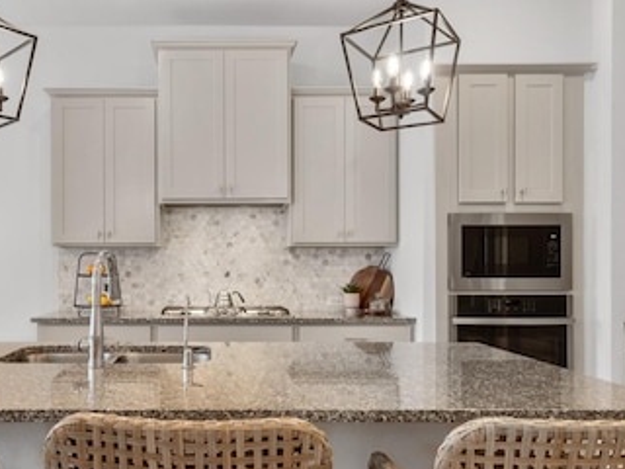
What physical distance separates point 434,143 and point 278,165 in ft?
3.15

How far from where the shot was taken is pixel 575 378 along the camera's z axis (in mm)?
2012

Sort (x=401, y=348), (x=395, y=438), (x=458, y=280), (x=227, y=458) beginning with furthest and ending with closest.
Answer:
(x=458, y=280)
(x=401, y=348)
(x=395, y=438)
(x=227, y=458)

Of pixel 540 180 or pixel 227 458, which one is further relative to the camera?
pixel 540 180

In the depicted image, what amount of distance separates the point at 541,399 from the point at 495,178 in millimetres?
2756

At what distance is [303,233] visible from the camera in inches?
181

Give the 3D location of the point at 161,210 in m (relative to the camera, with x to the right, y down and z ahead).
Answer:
(-1.04, -0.17, 4.63)

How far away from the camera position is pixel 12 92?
4800 millimetres

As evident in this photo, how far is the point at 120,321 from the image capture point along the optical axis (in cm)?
410

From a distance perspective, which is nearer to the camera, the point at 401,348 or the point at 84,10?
the point at 401,348

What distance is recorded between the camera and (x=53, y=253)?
15.2ft

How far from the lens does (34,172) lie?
4627 mm

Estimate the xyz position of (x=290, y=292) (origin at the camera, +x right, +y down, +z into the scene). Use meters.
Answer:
(-0.17, 0.41, 4.86)

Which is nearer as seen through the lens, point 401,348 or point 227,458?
point 227,458

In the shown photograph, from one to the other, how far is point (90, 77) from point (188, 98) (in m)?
0.83

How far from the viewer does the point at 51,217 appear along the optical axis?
14.3 ft

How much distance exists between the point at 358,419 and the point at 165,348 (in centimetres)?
135

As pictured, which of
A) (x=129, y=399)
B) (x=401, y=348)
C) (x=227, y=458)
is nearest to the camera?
(x=227, y=458)

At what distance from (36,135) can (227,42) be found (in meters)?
1.49

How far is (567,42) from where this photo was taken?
4.36 metres

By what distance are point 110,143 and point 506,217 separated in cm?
249

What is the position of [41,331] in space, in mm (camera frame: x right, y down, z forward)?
(-1665, 594, 4040)

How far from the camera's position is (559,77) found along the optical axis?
14.3ft
